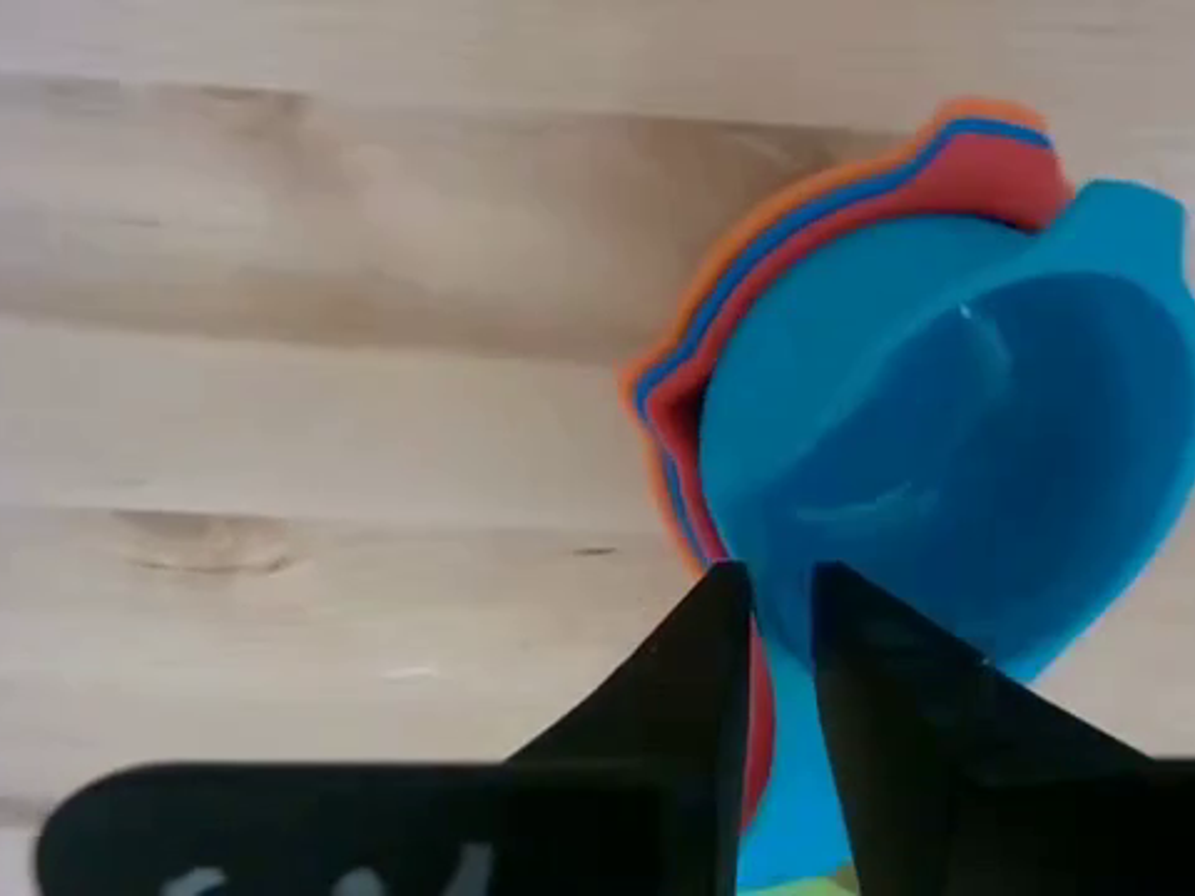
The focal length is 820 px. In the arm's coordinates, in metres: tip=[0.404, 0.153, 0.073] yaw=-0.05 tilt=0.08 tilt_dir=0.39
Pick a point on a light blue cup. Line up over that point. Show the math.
Light blue cup: pixel (957, 419)
Where the gripper would land: (730, 418)
Offset right in the picture ≈ 0.033 m
Offset up in the picture ≈ 0.015 m
Picture right, in the arm's axes = (cos(yaw), sin(yaw)) = (cos(-0.05), sin(-0.05)) = (0.999, -0.050)
Picture up, in the arm's axes = (-sin(yaw), cos(yaw)) = (0.050, 0.999)
Move = offset right · picture right + offset up · picture up = 0.033 · (0.999, -0.050) + 0.015 · (0.050, 0.999) = (0.034, 0.013) m
New position = tip + move = (0.404, 0.153) + (0.034, 0.013) = (0.438, 0.166) m
Length of the move = √(0.034² + 0.013²) = 0.036 m
Lined up already (within 0.02 m)? 0.036 ≥ 0.02, so no
